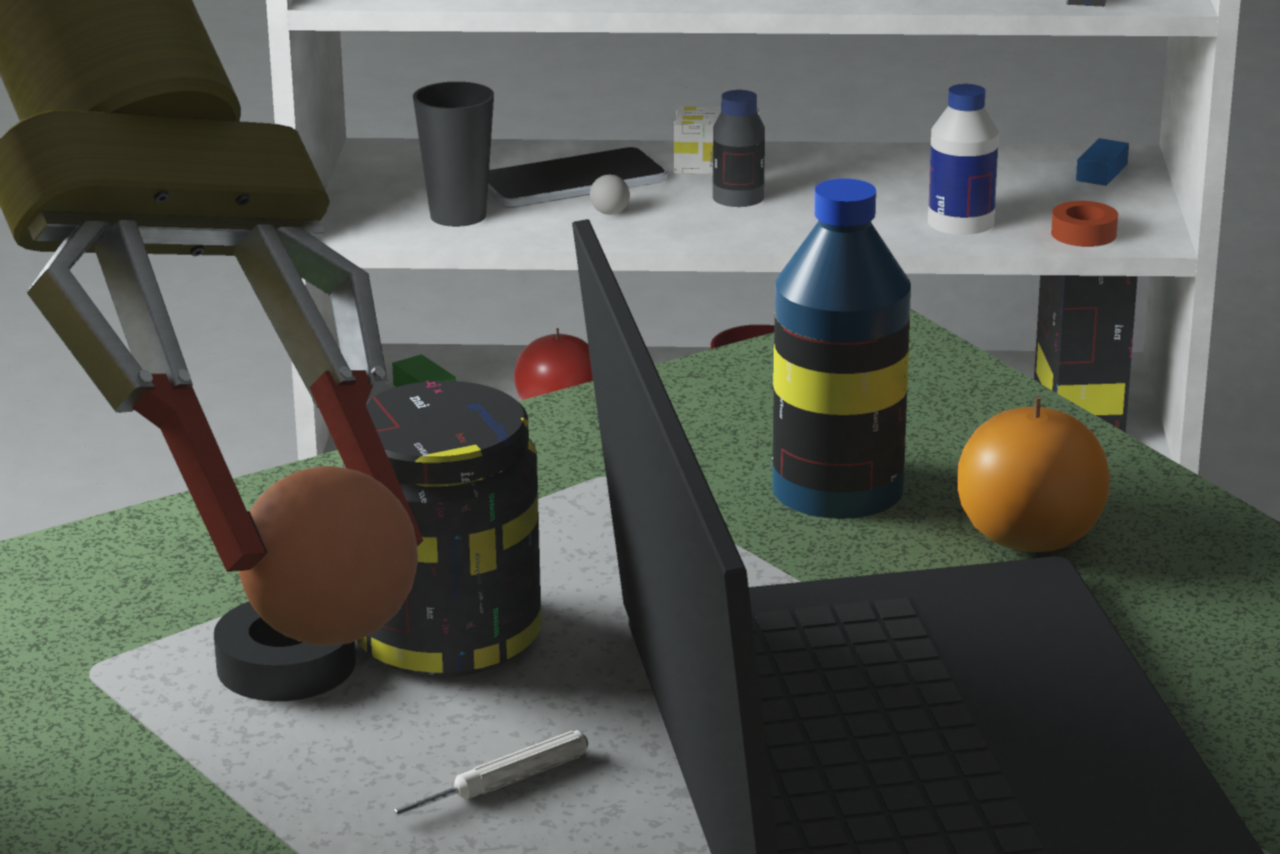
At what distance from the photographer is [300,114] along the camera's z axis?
2296 millimetres

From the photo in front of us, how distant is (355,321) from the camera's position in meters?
0.965

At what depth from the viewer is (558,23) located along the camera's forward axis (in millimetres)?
2222

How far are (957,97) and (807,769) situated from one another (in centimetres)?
118.6

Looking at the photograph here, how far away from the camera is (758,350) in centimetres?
160.6

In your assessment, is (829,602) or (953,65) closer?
(829,602)

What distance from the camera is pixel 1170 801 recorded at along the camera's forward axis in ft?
3.858

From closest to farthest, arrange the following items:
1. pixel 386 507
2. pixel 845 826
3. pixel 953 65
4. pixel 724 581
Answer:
pixel 386 507 < pixel 724 581 < pixel 845 826 < pixel 953 65

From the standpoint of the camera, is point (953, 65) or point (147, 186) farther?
point (953, 65)

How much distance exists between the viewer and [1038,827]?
1.160 meters

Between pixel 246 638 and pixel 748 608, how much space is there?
0.385 meters

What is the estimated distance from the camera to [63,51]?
0.932 meters

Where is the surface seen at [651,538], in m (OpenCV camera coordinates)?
(0.005, 0.046, 1.162)

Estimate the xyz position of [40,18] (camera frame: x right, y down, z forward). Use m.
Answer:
(-0.198, -0.135, 0.939)

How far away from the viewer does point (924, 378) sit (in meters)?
1.571

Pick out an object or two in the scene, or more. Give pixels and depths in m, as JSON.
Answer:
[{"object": "laptop", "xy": [878, 674], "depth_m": 1.266}, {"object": "ball", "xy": [331, 556], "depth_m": 0.871}]

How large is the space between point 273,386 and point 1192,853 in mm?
2491

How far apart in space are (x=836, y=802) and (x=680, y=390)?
42.5 cm
